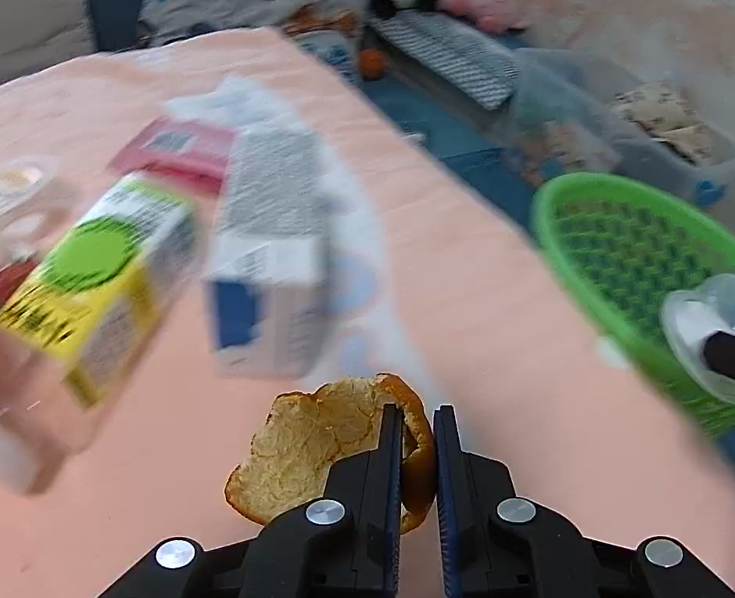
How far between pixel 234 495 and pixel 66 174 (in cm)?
28.2

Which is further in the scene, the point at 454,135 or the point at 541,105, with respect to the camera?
the point at 454,135

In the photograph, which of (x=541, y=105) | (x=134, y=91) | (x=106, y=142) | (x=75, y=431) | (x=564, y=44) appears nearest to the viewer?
(x=75, y=431)

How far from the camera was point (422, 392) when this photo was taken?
0.716 ft

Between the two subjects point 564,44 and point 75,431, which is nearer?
point 75,431

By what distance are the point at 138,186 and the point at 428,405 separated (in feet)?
0.580

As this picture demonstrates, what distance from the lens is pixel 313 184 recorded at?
20.7cm

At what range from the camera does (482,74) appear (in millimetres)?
978

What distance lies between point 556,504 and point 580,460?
0.090 feet

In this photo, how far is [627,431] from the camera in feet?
0.698

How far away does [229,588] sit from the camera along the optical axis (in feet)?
0.214

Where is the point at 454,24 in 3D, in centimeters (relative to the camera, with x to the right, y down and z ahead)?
(20.5, -68.6, 105.2)

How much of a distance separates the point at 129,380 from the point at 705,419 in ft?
1.014

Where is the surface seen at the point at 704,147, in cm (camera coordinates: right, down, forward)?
(60.5, -27.8, 68.5)

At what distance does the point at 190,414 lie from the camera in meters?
0.194

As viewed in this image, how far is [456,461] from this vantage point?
92 millimetres

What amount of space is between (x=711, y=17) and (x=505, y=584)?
107.4 centimetres

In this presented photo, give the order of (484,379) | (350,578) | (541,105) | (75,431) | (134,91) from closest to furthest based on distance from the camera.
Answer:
(350,578), (75,431), (484,379), (134,91), (541,105)

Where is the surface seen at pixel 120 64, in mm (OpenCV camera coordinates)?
(-266, -244, 417)

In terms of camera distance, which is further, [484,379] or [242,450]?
[484,379]

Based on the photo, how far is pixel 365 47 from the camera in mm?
1217

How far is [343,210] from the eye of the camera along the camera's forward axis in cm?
30.0

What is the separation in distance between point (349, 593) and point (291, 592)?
0.034ft
